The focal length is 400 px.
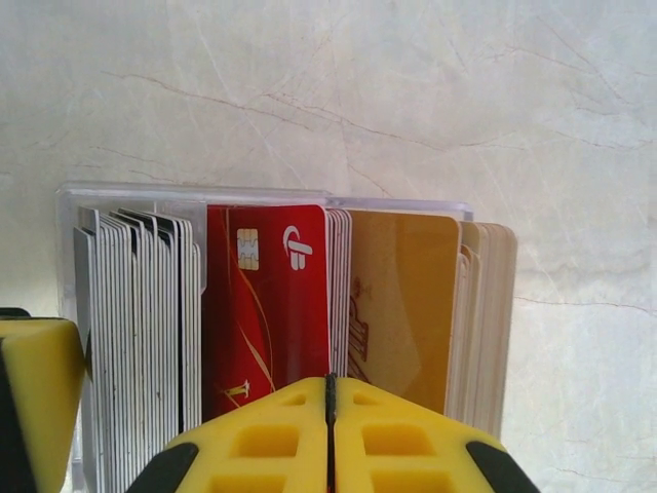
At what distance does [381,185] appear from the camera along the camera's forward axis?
0.531 ft

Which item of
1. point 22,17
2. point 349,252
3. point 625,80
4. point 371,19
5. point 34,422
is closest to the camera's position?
point 34,422

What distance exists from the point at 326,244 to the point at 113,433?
66mm

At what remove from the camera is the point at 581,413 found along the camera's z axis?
201 mm

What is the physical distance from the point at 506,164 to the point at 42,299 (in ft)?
0.62

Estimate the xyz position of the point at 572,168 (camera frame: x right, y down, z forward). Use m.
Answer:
(0.113, -0.036, 0.182)

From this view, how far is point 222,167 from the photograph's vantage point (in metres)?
0.15

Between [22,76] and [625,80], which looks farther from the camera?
[625,80]

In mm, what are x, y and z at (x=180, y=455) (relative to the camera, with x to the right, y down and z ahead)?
(-21, 31, 60)

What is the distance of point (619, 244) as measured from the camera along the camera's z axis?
19.3 cm

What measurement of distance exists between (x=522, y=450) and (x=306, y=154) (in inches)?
6.89

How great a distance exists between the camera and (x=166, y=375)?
3.78 inches

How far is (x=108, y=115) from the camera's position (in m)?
0.14

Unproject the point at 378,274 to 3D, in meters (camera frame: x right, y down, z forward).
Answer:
(0.014, 0.007, 0.102)

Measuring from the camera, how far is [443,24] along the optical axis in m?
0.16

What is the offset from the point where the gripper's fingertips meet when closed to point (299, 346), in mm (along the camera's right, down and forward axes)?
(-7, -11, 5)

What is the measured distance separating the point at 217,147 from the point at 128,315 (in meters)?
0.08

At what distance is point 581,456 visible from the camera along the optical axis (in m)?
0.20

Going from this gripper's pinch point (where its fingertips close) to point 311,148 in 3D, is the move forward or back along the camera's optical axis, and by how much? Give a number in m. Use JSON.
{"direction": "forward", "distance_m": 0.061}

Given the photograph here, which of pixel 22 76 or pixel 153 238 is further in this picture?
pixel 22 76

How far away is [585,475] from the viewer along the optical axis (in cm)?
20.7

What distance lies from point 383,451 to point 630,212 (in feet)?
0.62

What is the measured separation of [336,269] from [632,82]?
0.587 ft

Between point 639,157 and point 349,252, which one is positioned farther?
point 639,157

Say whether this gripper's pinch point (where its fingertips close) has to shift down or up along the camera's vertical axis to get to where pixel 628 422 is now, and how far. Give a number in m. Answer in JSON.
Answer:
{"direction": "down", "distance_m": 0.056}

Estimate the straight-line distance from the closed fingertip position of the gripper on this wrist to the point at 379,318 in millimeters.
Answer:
23

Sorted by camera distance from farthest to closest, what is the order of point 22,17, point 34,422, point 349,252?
point 22,17 > point 349,252 > point 34,422
